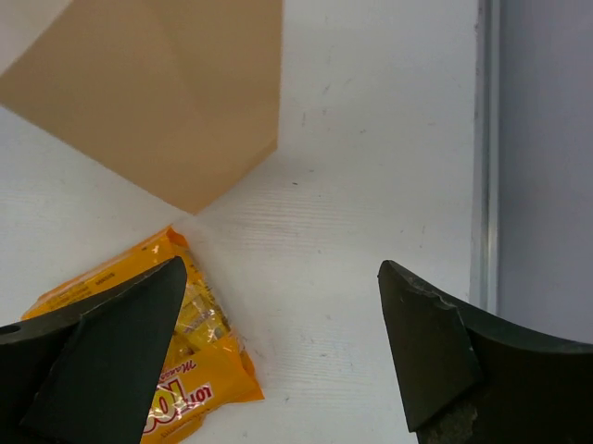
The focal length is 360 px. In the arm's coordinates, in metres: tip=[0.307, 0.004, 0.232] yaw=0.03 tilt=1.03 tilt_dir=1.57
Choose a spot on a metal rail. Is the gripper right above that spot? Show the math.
Metal rail: at (486, 148)
Spot straight below the gripper: (277, 274)
Offset right in the picture ≈ 0.230 m
Offset up in the picture ≈ 0.141 m
Picture right, in the arm's axes = (cos(yaw), sin(yaw)) = (cos(0.03), sin(0.03)) = (1.000, 0.030)
Picture up, in the arm's axes = (-sin(yaw), cos(yaw)) = (-0.030, 1.000)
Move = offset right × picture right + offset up × picture up = 0.230 × (1.000, 0.030) + 0.141 × (-0.030, 1.000) = (0.226, 0.148) m
New position = tip + move = (0.307, 0.004) + (0.226, 0.148) = (0.533, 0.152) m
Distance to move = √(0.226² + 0.148²) = 0.270 m
Lined up (within 0.02 m)? 0.270 ≥ 0.02, so no
